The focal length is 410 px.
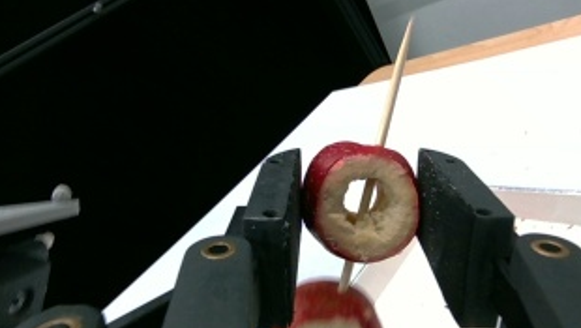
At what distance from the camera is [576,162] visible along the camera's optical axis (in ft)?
0.748

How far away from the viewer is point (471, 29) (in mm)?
1523

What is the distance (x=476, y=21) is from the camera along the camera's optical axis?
4.885 feet

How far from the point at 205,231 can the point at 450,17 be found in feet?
4.762

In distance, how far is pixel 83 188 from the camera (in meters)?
1.149

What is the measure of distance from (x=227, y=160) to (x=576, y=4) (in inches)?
49.25

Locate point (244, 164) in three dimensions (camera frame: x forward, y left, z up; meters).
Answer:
(1.411, 0.153, 0.000)

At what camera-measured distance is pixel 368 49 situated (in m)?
1.582

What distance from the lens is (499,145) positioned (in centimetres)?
28.5

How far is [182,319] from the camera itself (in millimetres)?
55

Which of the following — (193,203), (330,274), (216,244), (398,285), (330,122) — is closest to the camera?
(216,244)

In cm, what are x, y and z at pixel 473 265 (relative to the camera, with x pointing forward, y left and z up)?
(7.0, -3.3, -1.8)

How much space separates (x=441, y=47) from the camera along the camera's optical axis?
65.26 inches

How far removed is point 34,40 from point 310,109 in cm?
87.2

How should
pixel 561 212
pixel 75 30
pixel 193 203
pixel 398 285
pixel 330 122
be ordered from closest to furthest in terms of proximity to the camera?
pixel 561 212 < pixel 398 285 < pixel 330 122 < pixel 75 30 < pixel 193 203

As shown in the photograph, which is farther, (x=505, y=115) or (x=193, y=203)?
(x=193, y=203)

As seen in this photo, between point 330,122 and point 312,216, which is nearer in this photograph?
point 312,216

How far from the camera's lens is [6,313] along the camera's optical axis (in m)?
0.127

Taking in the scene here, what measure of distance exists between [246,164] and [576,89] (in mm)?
1190

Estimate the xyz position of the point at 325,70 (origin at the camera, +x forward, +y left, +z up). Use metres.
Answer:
(1.580, -0.138, 0.366)

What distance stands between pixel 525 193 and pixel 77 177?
3.807ft

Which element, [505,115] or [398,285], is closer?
[398,285]

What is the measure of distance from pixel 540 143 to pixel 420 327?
5.94 inches
